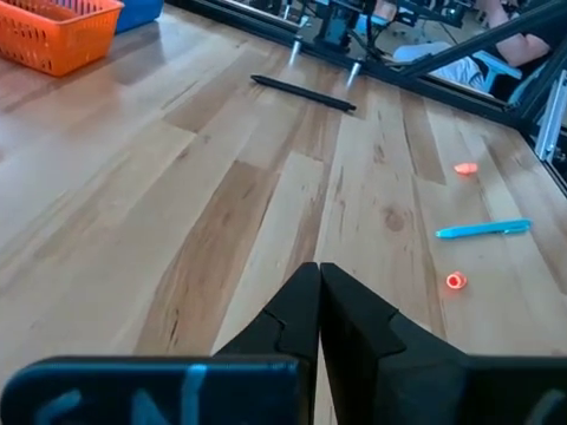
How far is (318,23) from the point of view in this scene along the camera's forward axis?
0.70 m

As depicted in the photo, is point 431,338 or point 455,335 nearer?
point 431,338

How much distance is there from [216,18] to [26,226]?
0.56 metres

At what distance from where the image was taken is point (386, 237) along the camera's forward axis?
12.50 inches

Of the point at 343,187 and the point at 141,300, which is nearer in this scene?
the point at 141,300

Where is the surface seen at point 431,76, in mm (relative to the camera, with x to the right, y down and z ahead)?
(269, -247, 689)

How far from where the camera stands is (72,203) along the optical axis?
0.25m

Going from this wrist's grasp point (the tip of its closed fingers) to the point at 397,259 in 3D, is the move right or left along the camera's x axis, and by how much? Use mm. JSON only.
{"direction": "right", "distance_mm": 78}

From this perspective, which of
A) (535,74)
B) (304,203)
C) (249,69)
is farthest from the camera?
(535,74)

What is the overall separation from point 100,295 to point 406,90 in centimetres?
60.5

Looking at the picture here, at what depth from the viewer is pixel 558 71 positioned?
598 mm

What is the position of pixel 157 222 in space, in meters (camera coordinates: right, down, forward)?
(-0.085, 0.007, 0.261)

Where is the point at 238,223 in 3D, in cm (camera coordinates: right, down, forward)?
(-3.3, 0.8, 28.2)

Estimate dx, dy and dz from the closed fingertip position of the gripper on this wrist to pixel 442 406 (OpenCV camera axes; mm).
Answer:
(5, 1, -68)

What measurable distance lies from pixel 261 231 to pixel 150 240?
3.07 inches

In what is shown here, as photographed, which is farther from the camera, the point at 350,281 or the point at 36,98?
the point at 36,98

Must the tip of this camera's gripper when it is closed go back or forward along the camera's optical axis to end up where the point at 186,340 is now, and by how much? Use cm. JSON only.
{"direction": "forward", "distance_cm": 9.2}

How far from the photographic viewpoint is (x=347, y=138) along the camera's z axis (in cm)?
44.5

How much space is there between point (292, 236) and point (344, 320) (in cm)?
21.1

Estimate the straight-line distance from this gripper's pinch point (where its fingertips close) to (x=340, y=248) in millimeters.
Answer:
186

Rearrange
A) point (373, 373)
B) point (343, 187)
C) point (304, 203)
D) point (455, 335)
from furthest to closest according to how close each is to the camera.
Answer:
1. point (343, 187)
2. point (304, 203)
3. point (455, 335)
4. point (373, 373)

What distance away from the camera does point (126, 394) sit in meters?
0.04

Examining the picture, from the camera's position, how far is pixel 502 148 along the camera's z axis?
57.3 centimetres

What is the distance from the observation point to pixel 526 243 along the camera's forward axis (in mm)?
375

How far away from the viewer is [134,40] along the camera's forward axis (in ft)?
1.62

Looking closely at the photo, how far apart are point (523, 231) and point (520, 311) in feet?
0.43

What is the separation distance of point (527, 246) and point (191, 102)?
0.37 m
